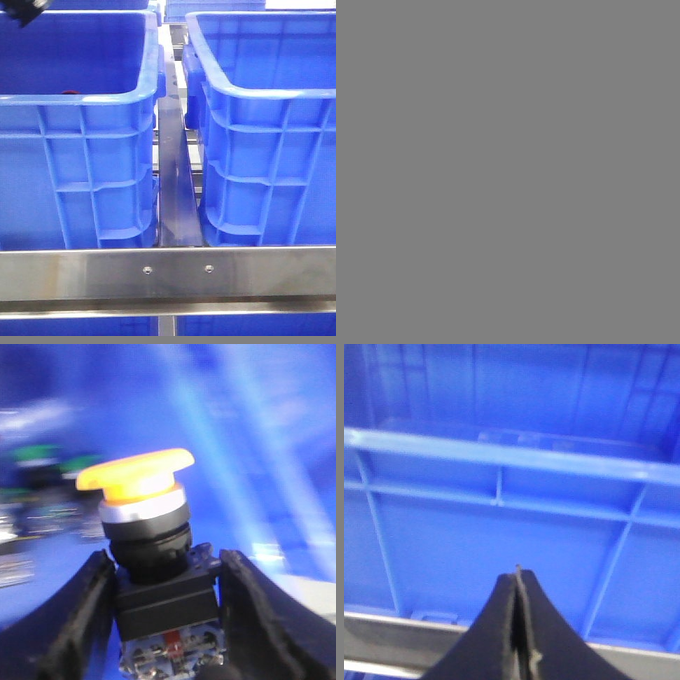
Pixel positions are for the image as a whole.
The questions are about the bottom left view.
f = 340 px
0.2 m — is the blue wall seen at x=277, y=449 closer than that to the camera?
No
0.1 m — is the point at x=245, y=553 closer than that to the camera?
No
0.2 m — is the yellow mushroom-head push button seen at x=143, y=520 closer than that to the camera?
Yes
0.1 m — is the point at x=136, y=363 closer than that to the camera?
No
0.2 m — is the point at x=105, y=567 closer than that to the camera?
Yes
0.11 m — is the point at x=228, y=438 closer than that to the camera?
No
